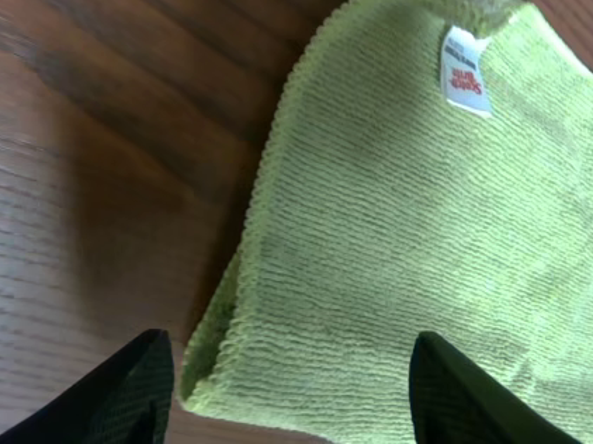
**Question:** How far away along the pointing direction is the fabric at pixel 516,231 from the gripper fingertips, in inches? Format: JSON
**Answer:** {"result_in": 3.1}

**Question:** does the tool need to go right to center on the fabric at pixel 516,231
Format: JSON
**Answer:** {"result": true}

